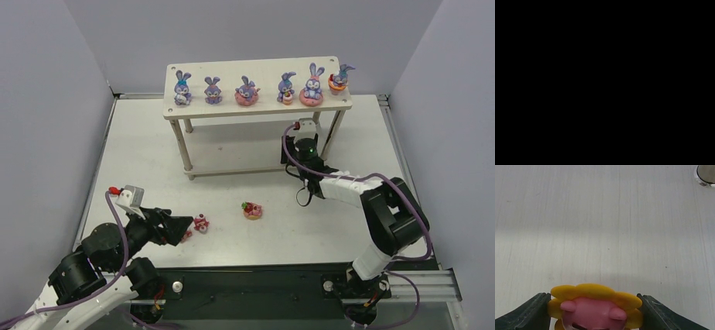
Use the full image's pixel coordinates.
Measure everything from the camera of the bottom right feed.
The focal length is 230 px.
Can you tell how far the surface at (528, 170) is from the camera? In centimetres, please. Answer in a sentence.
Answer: The photo places the surface at (528, 170) at a depth of 22.3 centimeters.
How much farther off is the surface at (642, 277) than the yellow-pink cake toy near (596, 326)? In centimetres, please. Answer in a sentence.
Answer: From the camera, the surface at (642, 277) is more distant than the yellow-pink cake toy near (596, 326) by 7.0 centimeters.
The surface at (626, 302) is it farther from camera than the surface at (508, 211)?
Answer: No.
